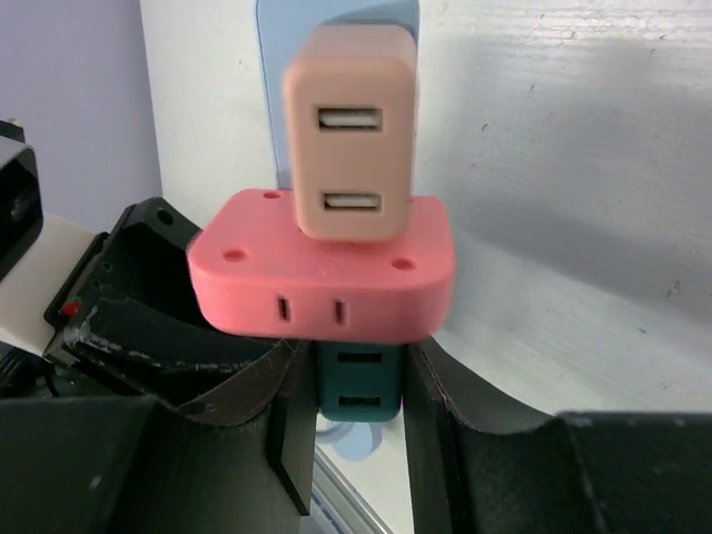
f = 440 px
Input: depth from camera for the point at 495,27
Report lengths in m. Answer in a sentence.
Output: Measured from the camera, the point at 495,27 is 0.182 meters away.
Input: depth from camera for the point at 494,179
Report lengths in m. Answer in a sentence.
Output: Measured from the camera, the point at 494,179 is 0.200 meters away.
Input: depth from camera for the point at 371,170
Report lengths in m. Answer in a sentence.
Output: Measured from the camera, the point at 371,170 is 0.085 meters away.
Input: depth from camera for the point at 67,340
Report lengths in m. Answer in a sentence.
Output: Measured from the camera, the point at 67,340 is 0.153 meters away.
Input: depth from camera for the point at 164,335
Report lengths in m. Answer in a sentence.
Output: Measured from the camera, the point at 164,335 is 0.163 meters away.
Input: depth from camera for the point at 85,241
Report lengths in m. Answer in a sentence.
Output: Measured from the camera, the point at 85,241 is 0.190 meters away.
